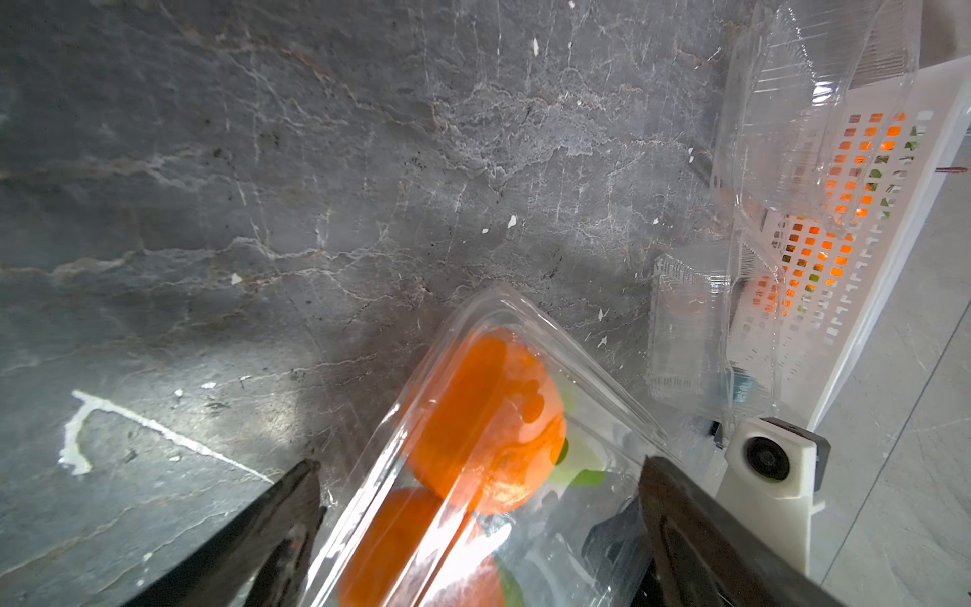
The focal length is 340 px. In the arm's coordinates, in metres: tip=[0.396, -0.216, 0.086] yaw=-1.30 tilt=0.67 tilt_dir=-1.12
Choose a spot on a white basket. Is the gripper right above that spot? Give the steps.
White basket: at (841, 270)
Spot straight below the gripper: (385, 367)
Error right in the picture ≈ 0.405 m
Error up in the picture ≈ -0.016 m (as if seen from straight overhead; perspective puts the point's pixel above the landing spot)
Picture right, in the arm's axes = (cos(yaw), sin(yaw)) = (cos(-1.30), sin(-1.30)) = (0.267, -0.964)
Picture up, in the arm's axes = (-sin(yaw), cos(yaw)) = (0.964, 0.267)
Move = error right × picture right + error up × picture up = 0.405 × (0.267, -0.964) + (-0.016) × (0.964, 0.267) = (0.093, -0.395) m
Goal = tip + move = (0.396, -0.216) + (0.093, -0.395) = (0.489, -0.611) m
Distance to move = √(0.093² + (-0.395)²) = 0.406 m
Lined up (within 0.02 m)? 0.406 ≥ 0.02, so no
